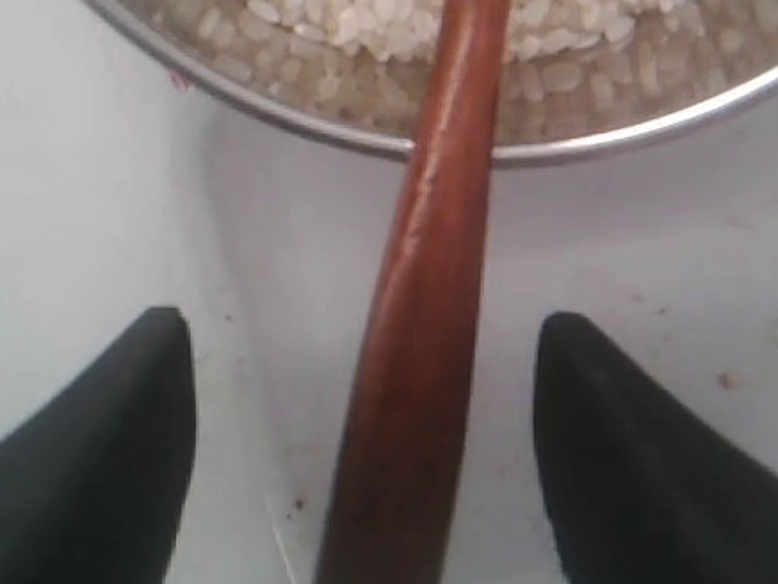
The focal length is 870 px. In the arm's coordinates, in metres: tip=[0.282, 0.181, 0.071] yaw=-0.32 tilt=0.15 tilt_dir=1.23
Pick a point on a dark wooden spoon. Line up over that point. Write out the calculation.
Dark wooden spoon: at (403, 440)
Spot straight below the gripper: (358, 410)
Gap right in the picture ≈ 0.004 m
Gap up in the picture ≈ 0.006 m, ignoring height (the point only appears below the landing spot because of the viewpoint)
Picture right, in the arm's axes = (cos(yaw), sin(yaw)) = (cos(-0.32), sin(-0.32)) = (0.949, -0.315)
Picture up, in the arm's axes = (-sin(yaw), cos(yaw)) = (0.315, 0.949)
Move = gap right × picture right + gap up × picture up = 0.004 × (0.949, -0.315) + 0.006 × (0.315, 0.949) = (0.006, 0.004) m
Goal = tip + move = (0.282, 0.181) + (0.006, 0.004) = (0.288, 0.185) m
Distance to move = √(0.006² + 0.004²) = 0.007 m
Lined up before moving (within 0.02 m)? 0.007 < 0.02, so yes
